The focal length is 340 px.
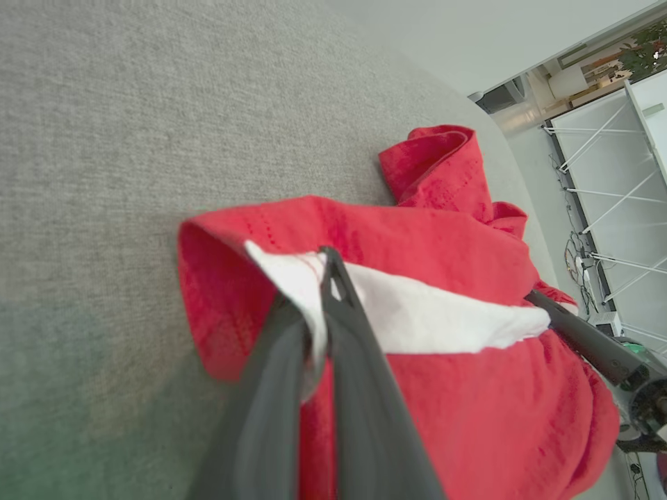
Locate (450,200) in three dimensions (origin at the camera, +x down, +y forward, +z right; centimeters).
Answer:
(-2.4, 16.7, 5.6)

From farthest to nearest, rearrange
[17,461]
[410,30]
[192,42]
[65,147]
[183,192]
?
1. [410,30]
2. [192,42]
3. [183,192]
4. [65,147]
5. [17,461]

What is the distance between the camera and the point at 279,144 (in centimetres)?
14.4

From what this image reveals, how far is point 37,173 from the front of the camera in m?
0.078

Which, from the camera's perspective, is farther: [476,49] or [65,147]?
[476,49]

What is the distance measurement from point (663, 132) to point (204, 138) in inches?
159.52

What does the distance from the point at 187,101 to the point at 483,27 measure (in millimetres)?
831

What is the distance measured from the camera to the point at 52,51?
0.286ft

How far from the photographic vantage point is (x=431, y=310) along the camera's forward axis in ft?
0.389

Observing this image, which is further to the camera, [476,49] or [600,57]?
[600,57]

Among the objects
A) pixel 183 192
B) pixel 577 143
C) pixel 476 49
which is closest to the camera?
pixel 183 192

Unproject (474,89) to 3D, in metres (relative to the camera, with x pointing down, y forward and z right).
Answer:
(-0.468, 1.000, 0.408)

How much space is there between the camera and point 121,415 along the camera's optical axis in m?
0.080

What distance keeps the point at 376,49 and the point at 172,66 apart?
19.9 centimetres

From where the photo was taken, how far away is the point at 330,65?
198 mm

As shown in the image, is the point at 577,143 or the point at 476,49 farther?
the point at 577,143

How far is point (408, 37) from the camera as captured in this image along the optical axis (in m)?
0.694

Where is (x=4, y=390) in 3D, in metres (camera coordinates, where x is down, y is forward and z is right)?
(0.030, 0.065, -0.070)

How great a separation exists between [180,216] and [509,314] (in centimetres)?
14.0

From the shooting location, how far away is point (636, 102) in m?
3.075

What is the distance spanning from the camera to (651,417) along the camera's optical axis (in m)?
0.207

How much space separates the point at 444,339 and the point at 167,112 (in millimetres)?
123
